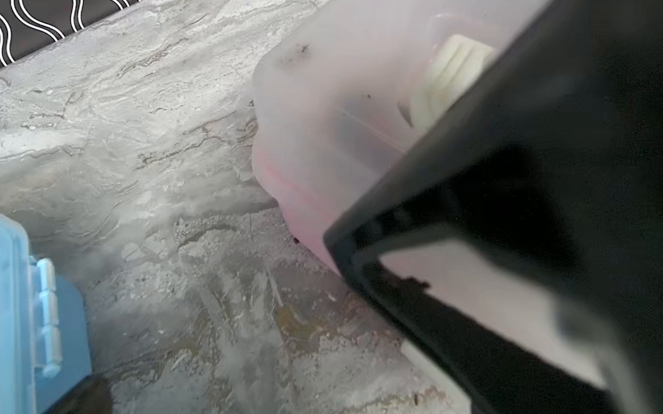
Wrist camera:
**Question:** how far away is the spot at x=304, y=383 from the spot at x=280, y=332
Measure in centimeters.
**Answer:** 2.6

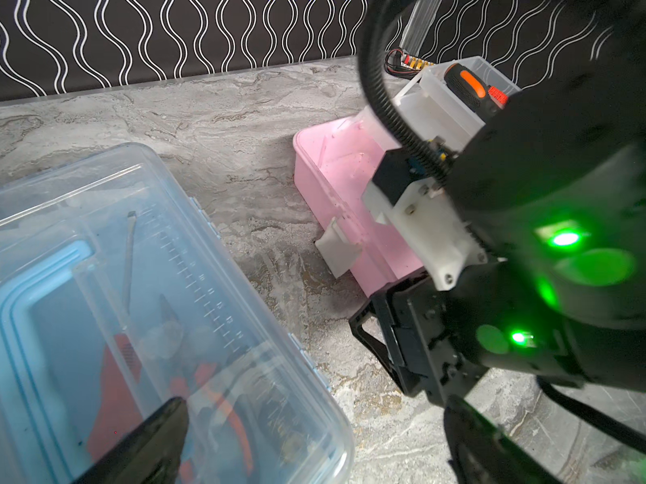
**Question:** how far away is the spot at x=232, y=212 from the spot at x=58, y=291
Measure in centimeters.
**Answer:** 19.1

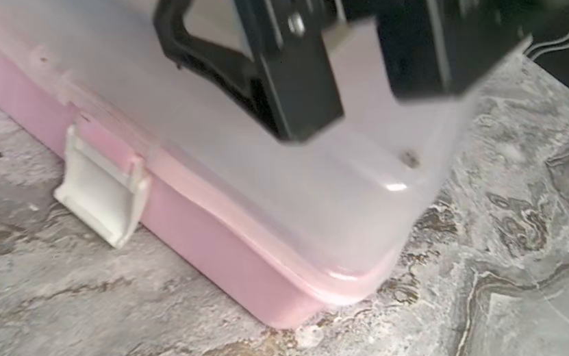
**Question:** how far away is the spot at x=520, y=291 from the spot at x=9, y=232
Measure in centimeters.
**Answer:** 31.1

